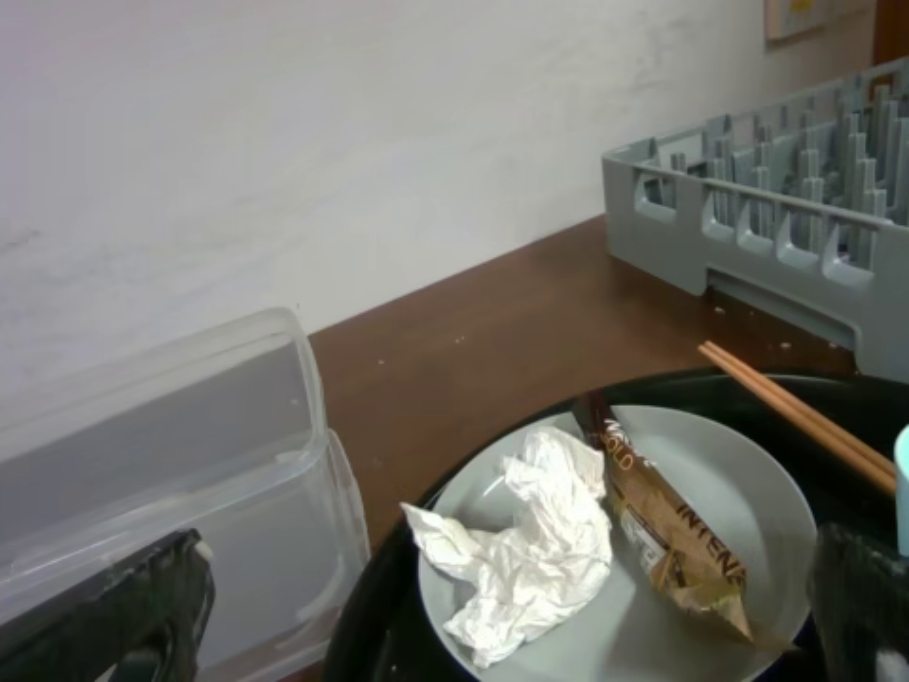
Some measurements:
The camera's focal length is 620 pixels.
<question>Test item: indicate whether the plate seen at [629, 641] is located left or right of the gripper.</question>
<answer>Right.</answer>
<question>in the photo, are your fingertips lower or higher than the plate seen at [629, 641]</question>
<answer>Higher.</answer>
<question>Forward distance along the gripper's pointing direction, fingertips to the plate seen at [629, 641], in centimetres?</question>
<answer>~11.0cm.</answer>
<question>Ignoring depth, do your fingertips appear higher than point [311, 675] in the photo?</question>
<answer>Yes.</answer>
